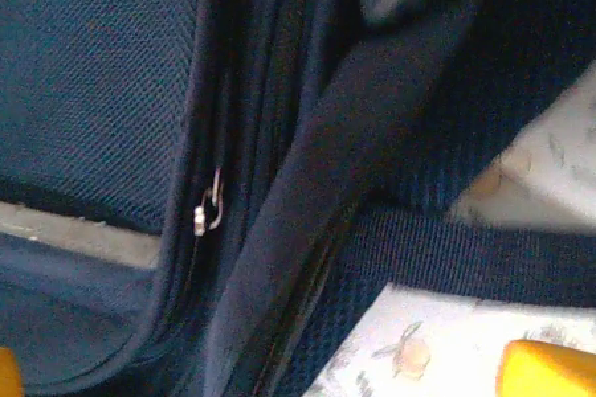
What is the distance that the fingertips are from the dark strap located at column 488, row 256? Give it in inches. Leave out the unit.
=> 3.3
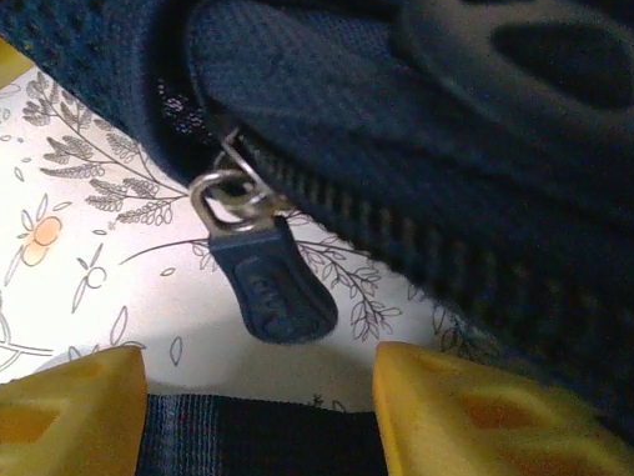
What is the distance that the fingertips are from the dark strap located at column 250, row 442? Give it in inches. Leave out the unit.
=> 0.9
